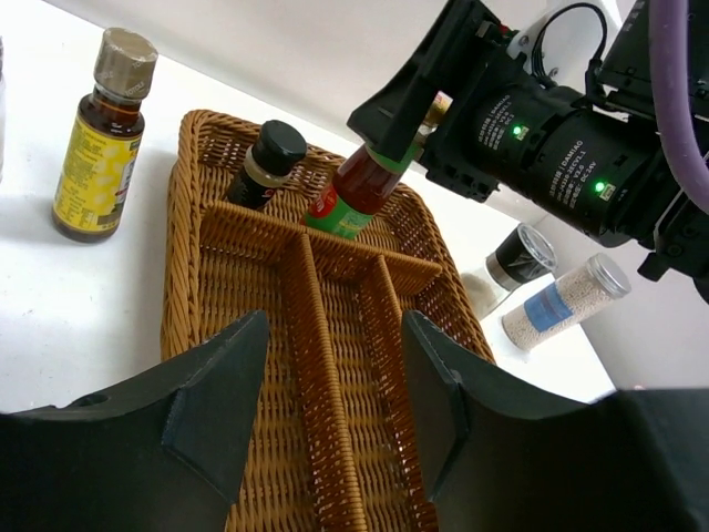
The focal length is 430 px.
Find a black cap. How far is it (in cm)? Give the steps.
Pixel: (279, 149)
Opposite edges: (259, 166), (293, 129)
Apparent size = sqrt((293 - 259)**2 + (166 - 129)**2) = 50 px
Physical size ~ 4.1 cm
Depth = focal length * physical size / apparent size = 430 * 4.1 / 50 = 35.3 cm
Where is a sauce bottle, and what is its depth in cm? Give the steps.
Pixel: (362, 183)
Opposite edges: (359, 148), (399, 179)
Apparent size = sqrt((399 - 359)**2 + (179 - 148)**2) = 51 px
Physical size ~ 4.2 cm
Depth = focal length * physical size / apparent size = 430 * 4.2 / 51 = 35.4 cm
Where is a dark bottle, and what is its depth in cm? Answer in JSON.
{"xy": [100, 161], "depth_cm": 26.5}
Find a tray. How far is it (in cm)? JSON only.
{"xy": [334, 462], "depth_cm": 27.3}
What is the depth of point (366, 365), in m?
0.389
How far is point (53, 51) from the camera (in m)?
0.414
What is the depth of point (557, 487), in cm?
4.5
